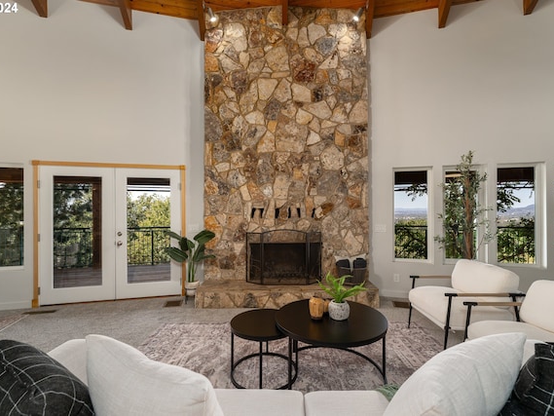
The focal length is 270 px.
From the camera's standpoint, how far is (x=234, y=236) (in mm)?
4529

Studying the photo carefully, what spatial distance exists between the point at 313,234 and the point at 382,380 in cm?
248

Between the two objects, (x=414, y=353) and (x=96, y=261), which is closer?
(x=414, y=353)

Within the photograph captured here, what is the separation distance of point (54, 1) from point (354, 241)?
5.96 metres

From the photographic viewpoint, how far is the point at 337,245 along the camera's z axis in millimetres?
4440

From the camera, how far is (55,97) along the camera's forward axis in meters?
4.19

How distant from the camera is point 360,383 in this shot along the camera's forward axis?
2175mm

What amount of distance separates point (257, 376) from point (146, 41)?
16.9 ft

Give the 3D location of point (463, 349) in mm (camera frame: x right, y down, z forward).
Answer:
(681, 514, 969)

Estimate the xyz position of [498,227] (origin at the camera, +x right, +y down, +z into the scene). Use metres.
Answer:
(3.55, 0.31, 4.23)

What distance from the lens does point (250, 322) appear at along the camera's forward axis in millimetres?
2297

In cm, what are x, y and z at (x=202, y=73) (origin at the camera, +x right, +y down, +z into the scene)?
(-127, -229, 467)

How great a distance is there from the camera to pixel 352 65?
14.7 ft

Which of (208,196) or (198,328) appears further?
(208,196)

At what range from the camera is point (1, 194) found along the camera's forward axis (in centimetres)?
413

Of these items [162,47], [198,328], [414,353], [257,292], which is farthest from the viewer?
[162,47]

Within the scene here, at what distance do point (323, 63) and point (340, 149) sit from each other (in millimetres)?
1462

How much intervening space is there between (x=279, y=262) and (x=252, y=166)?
1.65 meters

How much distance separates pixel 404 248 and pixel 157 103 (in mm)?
4767

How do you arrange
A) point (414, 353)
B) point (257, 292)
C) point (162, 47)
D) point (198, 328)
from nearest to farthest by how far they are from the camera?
point (414, 353), point (198, 328), point (257, 292), point (162, 47)

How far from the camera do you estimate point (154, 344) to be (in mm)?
2878

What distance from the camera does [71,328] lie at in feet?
10.9

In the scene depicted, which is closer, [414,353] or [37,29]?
[414,353]
